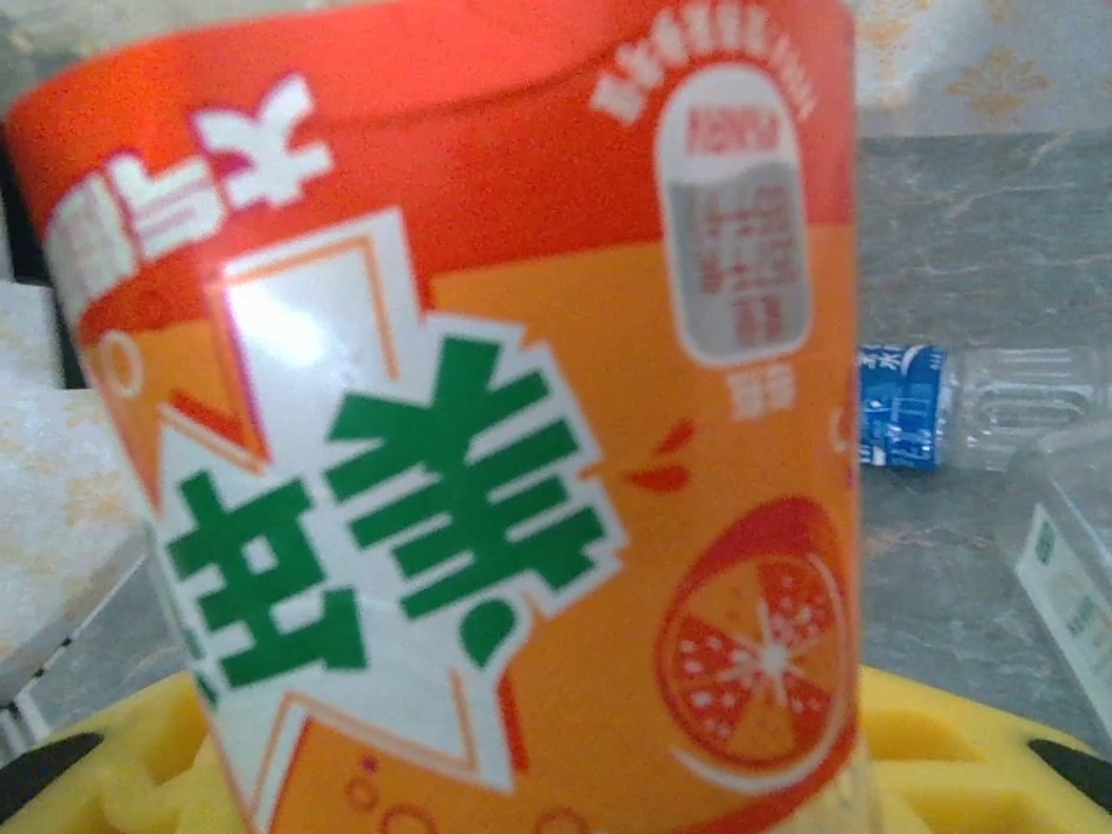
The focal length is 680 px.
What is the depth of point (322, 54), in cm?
4.4
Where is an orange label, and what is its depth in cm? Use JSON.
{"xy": [457, 299], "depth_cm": 4.7}
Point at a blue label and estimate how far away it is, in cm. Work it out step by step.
Location: (900, 374)
Opposite edges: (898, 465), (902, 346)
Size in the image = √((902 - 898)² + (465 - 346)²) = 119 px
Real size ≈ 5.9 cm
Distance = focal length × real size / size in the image = 680 × 5.9 / 119 = 33.7 cm
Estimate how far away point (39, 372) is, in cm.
57.3
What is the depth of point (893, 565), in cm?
33.4
